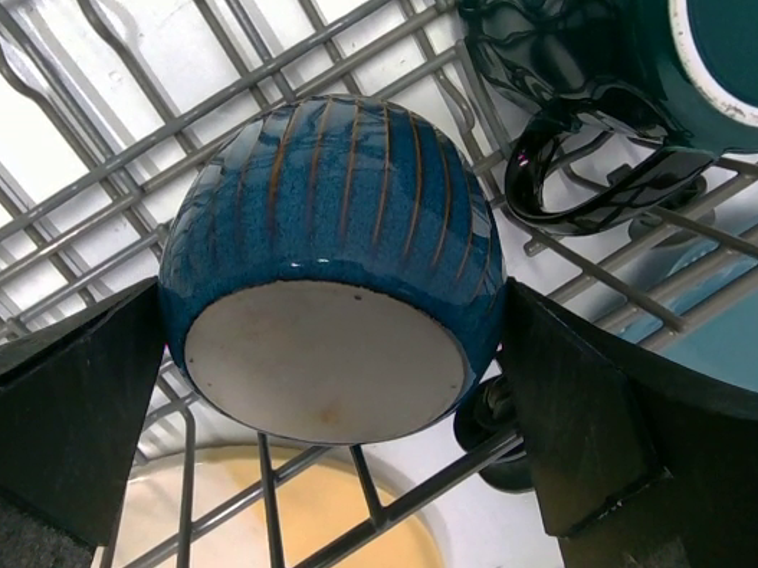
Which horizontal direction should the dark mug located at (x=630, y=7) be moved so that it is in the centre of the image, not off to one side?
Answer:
Left
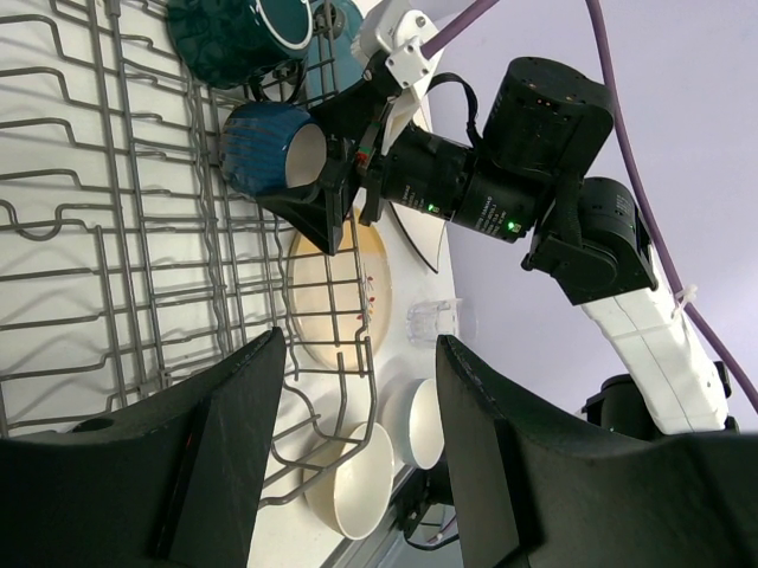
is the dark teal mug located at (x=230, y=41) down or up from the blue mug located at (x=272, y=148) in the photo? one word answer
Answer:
Up
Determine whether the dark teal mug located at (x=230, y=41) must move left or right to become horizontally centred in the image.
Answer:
Right
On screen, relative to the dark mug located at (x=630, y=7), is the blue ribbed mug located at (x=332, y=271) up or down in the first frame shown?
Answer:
Down
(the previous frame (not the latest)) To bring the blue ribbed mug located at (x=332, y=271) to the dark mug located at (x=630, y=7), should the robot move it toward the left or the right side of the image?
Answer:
Right
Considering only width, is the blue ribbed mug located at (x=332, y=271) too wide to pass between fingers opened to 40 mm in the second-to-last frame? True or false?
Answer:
True
